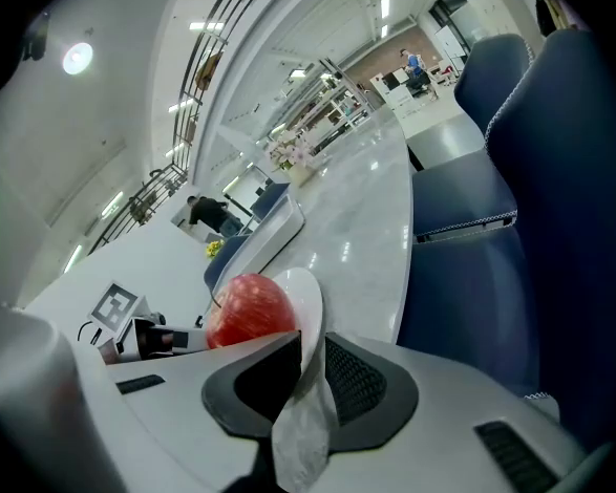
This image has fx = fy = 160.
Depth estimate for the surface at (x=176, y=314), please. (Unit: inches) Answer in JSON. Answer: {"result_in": 82.1}
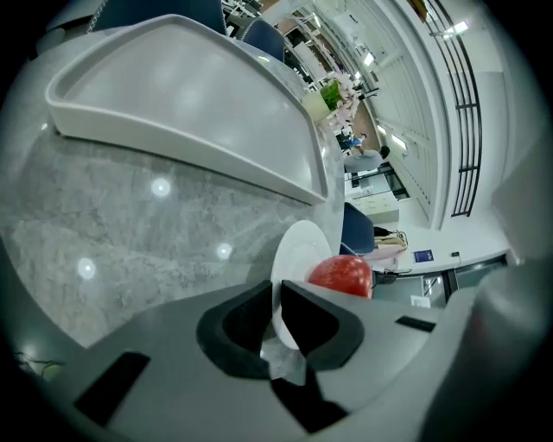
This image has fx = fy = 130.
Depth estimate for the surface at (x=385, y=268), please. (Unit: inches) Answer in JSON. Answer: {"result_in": 84.5}
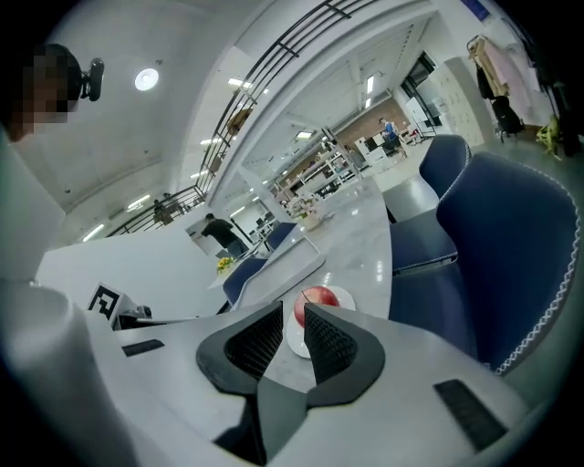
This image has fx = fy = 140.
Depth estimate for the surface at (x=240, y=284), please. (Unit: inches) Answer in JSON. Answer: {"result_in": 29.5}
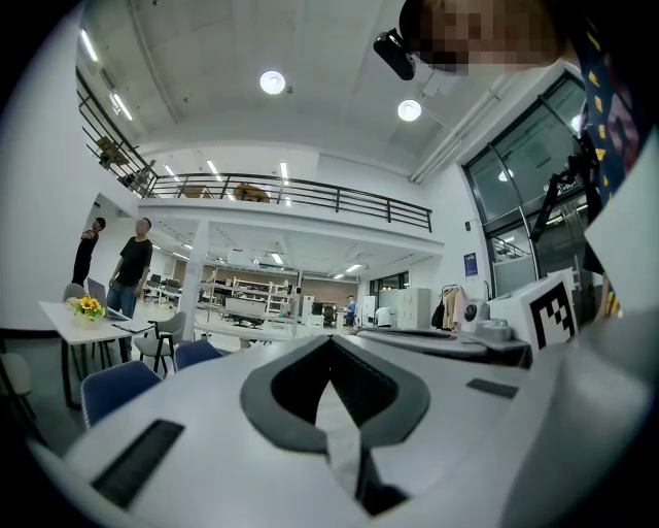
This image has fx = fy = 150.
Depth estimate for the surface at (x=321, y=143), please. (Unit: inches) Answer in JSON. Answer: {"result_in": 136.3}
